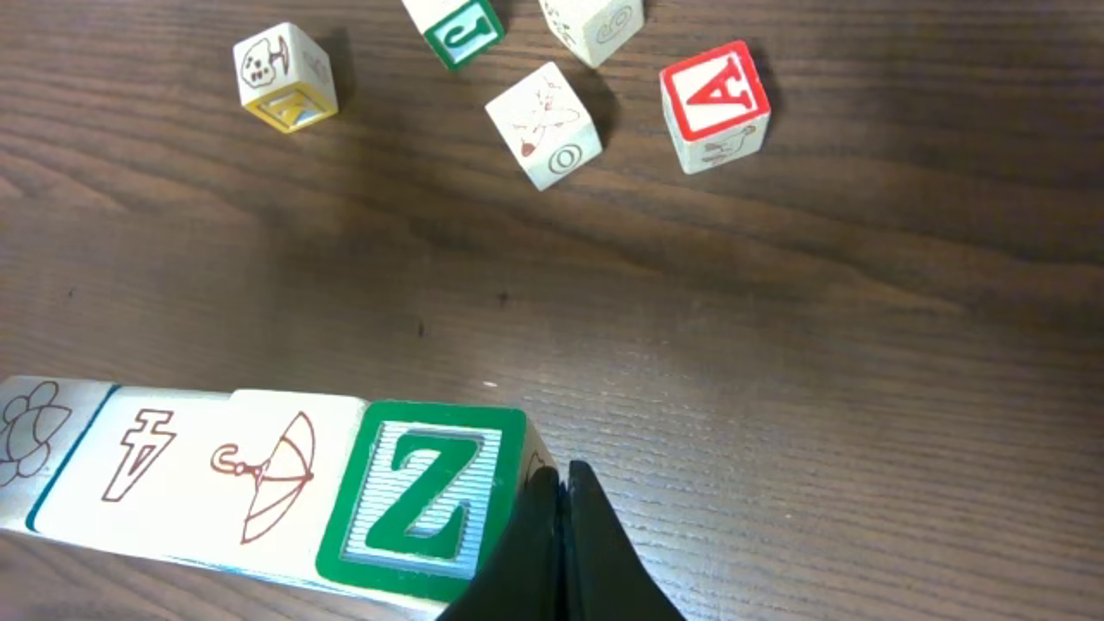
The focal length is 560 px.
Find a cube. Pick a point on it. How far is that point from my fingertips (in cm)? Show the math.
Where the fingertips would meet: at (545, 513), depth ≈ 9.5 cm
Cube: at (715, 104), depth ≈ 18.4 cm
Ahead = object depth - fingertip depth = 18.4 - 9.5 = 8.9 cm
Right of the fingertips ≈ 5.6 cm
Down from the fingertips ≈ -10.2 cm
Straight-line distance = √(ahead² + right² + down²) = √(8.9² + 5.6² + (-10.2)²) = 14.6 cm
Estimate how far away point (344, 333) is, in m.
0.242
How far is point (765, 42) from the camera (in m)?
0.215
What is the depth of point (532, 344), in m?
0.220
